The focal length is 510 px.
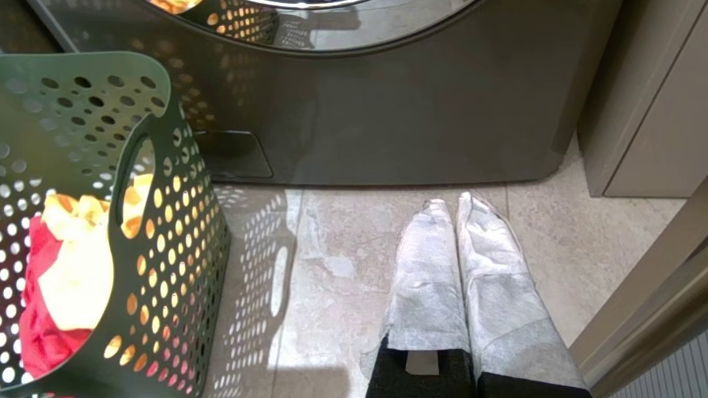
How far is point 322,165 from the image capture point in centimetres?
80.0

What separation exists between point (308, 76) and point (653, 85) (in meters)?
0.421

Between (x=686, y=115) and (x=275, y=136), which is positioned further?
(x=275, y=136)

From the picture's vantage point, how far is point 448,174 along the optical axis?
2.606 feet

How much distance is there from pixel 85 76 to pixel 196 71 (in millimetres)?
124

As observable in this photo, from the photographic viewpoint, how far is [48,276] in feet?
1.999

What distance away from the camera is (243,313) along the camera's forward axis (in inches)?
30.08

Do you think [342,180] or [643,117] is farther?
[342,180]

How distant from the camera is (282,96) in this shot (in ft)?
2.244

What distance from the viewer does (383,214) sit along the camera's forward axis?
82.3cm

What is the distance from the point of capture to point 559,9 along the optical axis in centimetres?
53.9

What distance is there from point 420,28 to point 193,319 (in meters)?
0.449

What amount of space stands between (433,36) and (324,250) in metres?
0.370

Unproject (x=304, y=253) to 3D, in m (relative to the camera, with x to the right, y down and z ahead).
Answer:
(-0.074, 0.085, 0.804)

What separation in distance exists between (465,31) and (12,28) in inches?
22.23

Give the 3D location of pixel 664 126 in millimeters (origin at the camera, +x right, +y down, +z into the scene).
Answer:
(410, -96, 637)

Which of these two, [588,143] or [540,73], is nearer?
[540,73]

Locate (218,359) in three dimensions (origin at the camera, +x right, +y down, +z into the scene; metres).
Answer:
(-0.189, 0.227, 0.731)

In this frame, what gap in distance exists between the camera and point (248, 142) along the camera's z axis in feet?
2.541

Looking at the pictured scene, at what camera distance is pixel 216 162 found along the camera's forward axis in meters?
0.829

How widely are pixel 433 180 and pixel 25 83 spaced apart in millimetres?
545
